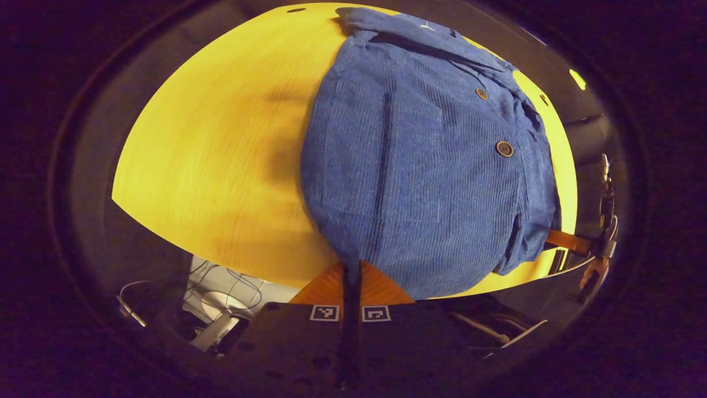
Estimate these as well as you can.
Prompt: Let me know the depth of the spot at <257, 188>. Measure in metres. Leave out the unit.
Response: 0.149

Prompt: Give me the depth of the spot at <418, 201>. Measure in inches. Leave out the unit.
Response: 6.2

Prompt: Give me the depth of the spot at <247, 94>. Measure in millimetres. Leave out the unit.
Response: 154

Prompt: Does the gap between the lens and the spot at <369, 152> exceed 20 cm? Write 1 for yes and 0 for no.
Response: 0

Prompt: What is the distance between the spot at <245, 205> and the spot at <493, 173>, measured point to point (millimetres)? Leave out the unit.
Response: 256

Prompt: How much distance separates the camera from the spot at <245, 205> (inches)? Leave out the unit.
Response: 5.8

